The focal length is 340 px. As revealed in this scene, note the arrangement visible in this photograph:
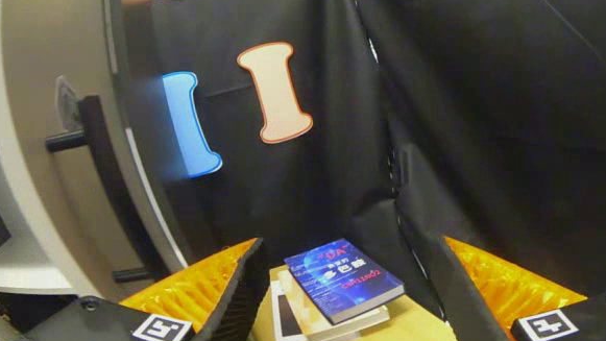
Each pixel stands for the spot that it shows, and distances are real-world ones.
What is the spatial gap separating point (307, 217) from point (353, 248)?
0.297 m

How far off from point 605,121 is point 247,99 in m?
0.840

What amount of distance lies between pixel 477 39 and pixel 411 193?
58.0 centimetres

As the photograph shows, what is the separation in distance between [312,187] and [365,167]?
0.581 feet

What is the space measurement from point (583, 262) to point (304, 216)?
78.9cm

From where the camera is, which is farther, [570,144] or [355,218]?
[355,218]

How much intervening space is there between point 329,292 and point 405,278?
0.518 meters

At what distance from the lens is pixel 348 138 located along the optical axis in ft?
3.302

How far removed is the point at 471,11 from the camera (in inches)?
20.81

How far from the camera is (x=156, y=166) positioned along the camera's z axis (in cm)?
37.5

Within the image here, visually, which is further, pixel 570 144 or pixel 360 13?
pixel 360 13

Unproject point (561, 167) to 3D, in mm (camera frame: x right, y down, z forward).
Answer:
(499, 22, 517)

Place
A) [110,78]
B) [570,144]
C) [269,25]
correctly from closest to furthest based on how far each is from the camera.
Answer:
1. [110,78]
2. [570,144]
3. [269,25]

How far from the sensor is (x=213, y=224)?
0.926 metres

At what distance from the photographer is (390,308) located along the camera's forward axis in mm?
688

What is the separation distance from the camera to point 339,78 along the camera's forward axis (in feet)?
3.180

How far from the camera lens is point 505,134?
2.042 ft

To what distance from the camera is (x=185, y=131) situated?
31.66 inches

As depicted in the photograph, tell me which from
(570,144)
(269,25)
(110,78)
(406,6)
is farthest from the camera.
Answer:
(269,25)

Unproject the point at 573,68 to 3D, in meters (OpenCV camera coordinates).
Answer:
(0.442, -0.167, 0.393)

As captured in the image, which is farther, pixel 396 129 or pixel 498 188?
pixel 396 129

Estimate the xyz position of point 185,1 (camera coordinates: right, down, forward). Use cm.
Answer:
(-34.0, -49.3, 76.0)

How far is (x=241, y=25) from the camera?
83.8cm
